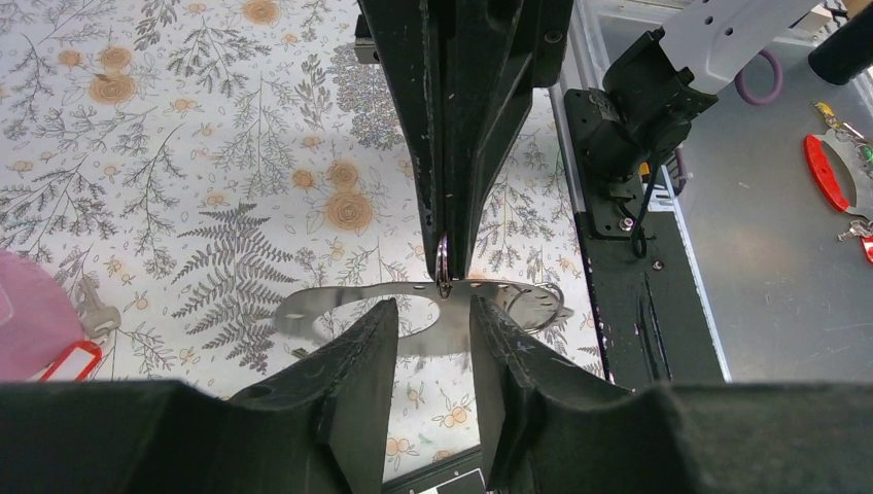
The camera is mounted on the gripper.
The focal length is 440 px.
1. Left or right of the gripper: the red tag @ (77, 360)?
For the red tag @ (77, 360), it's left.
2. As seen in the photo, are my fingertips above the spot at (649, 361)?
Yes.
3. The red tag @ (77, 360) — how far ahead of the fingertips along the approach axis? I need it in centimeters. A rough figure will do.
About 7 centimeters.
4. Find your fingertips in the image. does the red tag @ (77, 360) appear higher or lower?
The red tag @ (77, 360) is lower in the image.
